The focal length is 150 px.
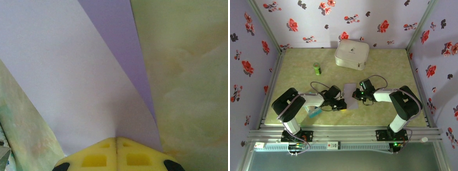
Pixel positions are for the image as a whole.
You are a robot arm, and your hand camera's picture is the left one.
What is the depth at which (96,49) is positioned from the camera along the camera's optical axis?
8.5 cm

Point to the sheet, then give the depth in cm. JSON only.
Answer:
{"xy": [65, 68], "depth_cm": 10.6}

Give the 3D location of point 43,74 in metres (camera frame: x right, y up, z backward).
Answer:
(-0.059, 0.009, -0.128)

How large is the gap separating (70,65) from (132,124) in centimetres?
5.6

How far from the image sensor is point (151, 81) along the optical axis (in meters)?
0.072

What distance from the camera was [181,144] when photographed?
6.9cm

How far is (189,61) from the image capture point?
6.0cm

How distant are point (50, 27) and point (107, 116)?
72 millimetres

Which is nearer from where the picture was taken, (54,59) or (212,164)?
(212,164)

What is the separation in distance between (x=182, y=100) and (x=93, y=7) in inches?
2.51

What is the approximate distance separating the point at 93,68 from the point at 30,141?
0.173 metres

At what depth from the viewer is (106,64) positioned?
83mm

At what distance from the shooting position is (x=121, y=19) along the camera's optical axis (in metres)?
0.072

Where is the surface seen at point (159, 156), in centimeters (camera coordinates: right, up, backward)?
(2.0, -3.1, -6.7)

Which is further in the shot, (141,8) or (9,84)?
(9,84)

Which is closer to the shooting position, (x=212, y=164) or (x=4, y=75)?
(x=212, y=164)

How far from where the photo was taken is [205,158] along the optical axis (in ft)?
0.209

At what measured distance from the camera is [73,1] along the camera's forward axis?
86mm
